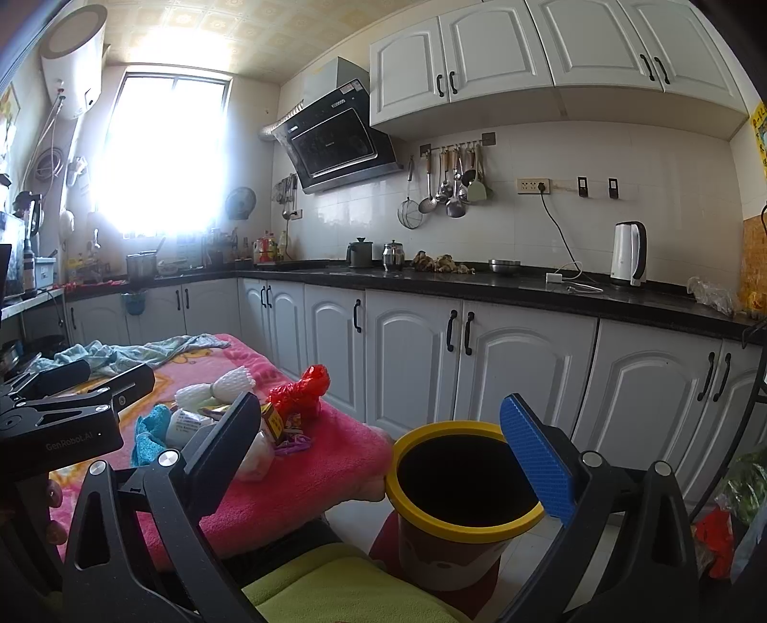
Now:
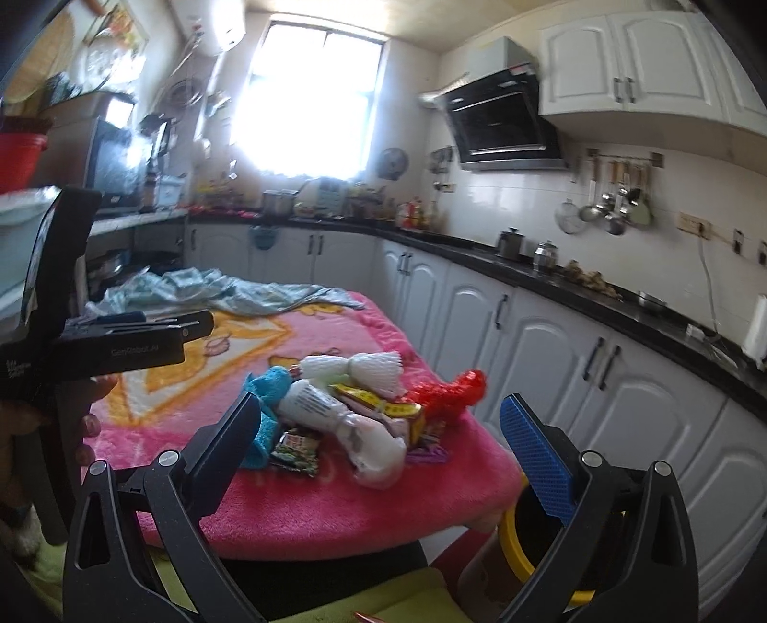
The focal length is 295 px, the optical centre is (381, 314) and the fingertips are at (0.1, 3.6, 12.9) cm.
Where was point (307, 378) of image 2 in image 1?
[181, 407]
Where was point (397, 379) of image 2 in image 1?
[251, 389]
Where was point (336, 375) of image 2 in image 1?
[205, 400]
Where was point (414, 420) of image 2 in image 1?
[268, 416]
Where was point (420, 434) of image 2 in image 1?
[282, 429]
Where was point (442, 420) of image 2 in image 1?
[296, 413]
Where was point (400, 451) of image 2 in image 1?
[262, 444]
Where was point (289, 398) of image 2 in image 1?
[171, 426]
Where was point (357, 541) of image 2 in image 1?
[250, 524]
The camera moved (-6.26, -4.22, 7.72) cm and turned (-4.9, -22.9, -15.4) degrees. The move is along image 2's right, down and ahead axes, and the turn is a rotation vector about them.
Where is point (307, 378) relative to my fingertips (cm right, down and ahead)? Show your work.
In image 1: (181, 407)
Lens distortion: too large to triangulate
Depth ~ 36.8 cm
Right of the camera ~ -9.6 cm
Down from the camera ~ 8.3 cm
From the fingertips = (right, down, depth) - fingertips = (-9.6, 8.3, 36.8) - (0.1, 3.6, 12.9) = (-9.7, 4.7, 23.9) cm
Would closing now pinch that exact spot? no
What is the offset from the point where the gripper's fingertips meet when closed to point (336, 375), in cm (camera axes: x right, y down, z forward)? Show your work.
In image 1: (205, 400)
Lens distortion: too large to triangulate
Depth ~ 38.3 cm
Right of the camera ~ -5.9 cm
Down from the camera ~ 8.1 cm
From the fingertips = (right, down, depth) - fingertips = (-5.9, 8.1, 38.3) - (0.1, 3.6, 12.9) = (-6.0, 4.5, 25.4) cm
Would closing now pinch that exact spot? no
